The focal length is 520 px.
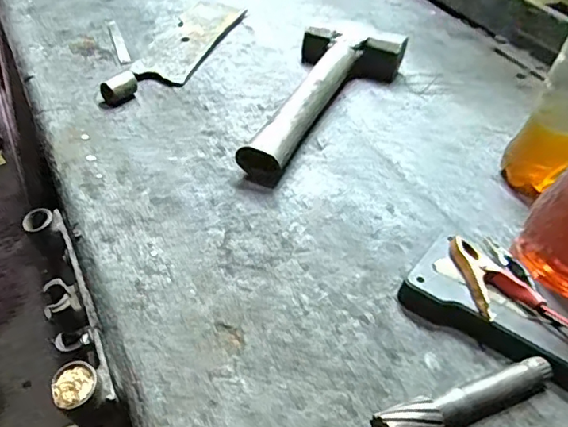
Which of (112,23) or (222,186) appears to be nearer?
(222,186)

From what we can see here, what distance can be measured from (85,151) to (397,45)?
1.170 feet

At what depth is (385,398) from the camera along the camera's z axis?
319 millimetres

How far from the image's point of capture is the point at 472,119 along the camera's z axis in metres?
0.58

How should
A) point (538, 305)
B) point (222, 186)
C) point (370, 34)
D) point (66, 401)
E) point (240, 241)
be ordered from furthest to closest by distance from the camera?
point (370, 34)
point (222, 186)
point (240, 241)
point (538, 305)
point (66, 401)

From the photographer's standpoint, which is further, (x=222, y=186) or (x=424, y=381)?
(x=222, y=186)

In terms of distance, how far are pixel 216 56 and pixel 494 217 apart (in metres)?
0.35

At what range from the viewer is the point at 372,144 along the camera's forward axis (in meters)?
0.53

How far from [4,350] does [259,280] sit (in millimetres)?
1110

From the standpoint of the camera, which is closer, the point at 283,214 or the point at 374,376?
the point at 374,376

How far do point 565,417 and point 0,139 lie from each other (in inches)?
75.13

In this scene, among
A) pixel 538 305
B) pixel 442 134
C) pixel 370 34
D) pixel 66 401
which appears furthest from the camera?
pixel 370 34

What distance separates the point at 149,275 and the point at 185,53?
342 mm

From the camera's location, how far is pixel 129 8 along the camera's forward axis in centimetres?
71.2

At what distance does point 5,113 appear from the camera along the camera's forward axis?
1.89 meters

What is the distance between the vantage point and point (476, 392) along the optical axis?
1.025 feet

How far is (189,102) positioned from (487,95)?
0.32 m

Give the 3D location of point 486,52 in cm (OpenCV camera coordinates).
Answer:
(24.3, -19.5, 71.8)

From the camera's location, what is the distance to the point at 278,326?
0.34 meters

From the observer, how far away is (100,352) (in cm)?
31.7

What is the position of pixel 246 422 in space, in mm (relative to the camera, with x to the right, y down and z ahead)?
(-22, 120, 289)

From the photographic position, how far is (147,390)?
0.948 feet

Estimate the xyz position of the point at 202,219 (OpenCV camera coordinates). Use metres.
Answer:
(-0.067, 0.005, 0.419)
